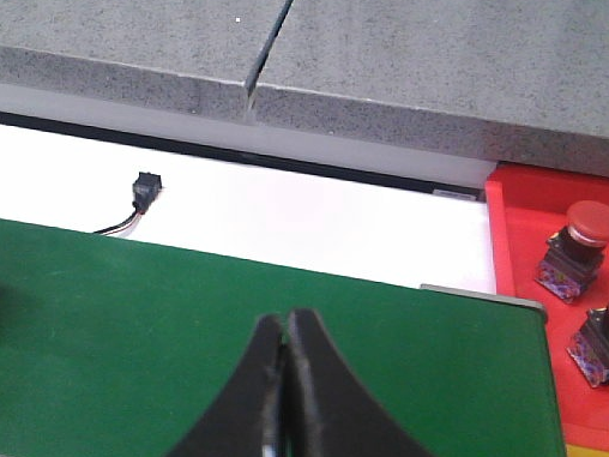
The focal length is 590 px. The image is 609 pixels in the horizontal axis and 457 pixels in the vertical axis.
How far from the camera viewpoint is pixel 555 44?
1.873 ft

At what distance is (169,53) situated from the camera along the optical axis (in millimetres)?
505

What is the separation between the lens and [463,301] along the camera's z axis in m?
0.37

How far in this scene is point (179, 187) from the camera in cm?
52.7

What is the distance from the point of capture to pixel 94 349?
330 millimetres

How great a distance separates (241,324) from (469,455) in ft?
0.46

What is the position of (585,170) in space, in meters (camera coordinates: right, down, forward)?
(0.228, -0.047, 0.491)

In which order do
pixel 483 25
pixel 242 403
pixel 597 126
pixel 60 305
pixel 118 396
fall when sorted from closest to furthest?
1. pixel 242 403
2. pixel 118 396
3. pixel 60 305
4. pixel 597 126
5. pixel 483 25

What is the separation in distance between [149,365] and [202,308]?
0.150 feet

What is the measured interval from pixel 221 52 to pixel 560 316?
349 mm

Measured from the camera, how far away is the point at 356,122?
0.49 meters

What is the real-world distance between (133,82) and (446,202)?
0.30m

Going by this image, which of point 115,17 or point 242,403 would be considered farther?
point 115,17

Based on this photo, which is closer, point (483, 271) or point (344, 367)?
point (344, 367)

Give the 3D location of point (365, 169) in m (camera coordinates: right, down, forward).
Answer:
(0.057, -0.055, 0.552)

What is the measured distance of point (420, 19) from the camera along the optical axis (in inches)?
23.16

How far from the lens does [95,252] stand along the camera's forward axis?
0.38m

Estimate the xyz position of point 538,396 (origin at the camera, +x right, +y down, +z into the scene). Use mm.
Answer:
(127, 91, 335)

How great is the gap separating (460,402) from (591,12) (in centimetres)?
49.0

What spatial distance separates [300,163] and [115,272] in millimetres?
239

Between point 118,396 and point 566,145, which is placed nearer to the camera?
point 118,396

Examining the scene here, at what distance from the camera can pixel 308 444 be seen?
0.07m

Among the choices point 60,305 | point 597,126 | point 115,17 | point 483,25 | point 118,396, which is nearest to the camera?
point 118,396
